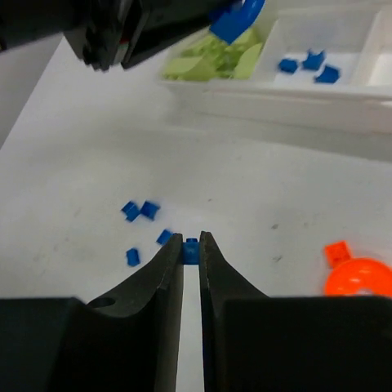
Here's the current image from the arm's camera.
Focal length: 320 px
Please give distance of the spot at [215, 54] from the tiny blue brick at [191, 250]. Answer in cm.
26.0 cm
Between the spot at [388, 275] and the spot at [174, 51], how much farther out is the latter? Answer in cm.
13.8 cm
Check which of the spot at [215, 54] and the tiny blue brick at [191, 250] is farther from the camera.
The spot at [215, 54]
